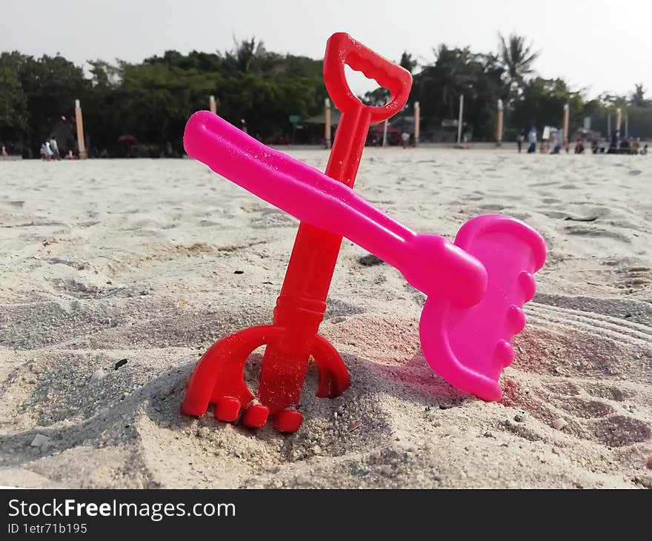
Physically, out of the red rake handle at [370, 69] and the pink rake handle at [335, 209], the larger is the pink rake handle.
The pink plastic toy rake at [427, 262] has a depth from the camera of forty-six centimetres.
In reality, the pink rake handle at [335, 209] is two centimetres wide.
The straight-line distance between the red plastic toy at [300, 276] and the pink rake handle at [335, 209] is five centimetres.
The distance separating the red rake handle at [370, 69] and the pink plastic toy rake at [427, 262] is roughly twelve centimetres.
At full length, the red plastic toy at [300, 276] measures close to twenty-one centimetres.
